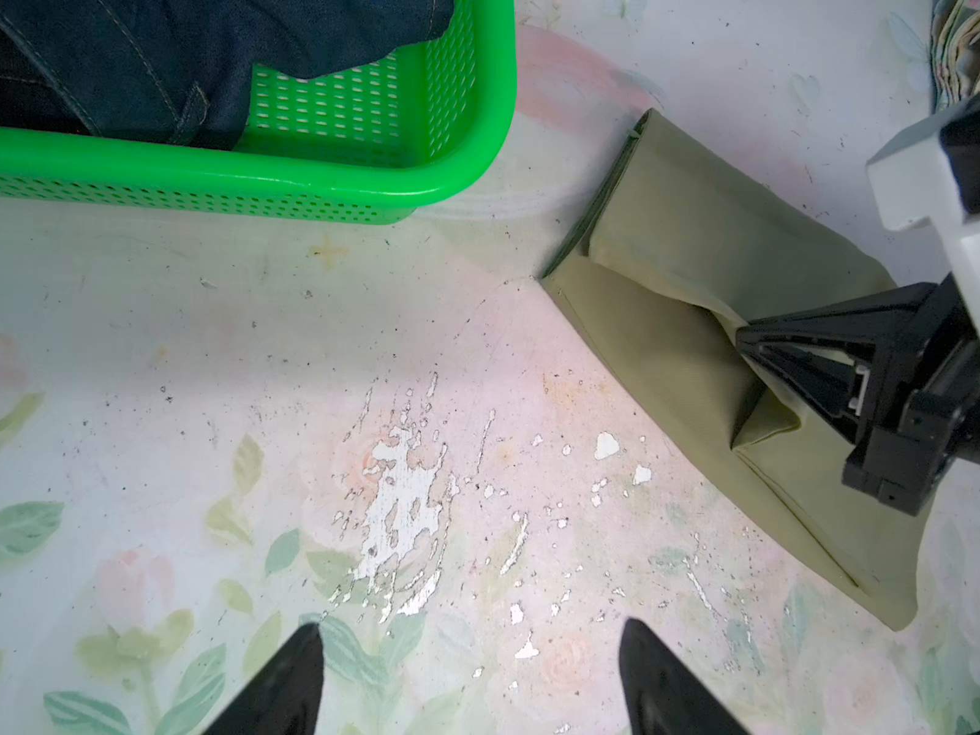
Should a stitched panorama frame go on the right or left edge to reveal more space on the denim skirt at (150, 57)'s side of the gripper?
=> left
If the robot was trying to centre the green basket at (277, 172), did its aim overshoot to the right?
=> yes
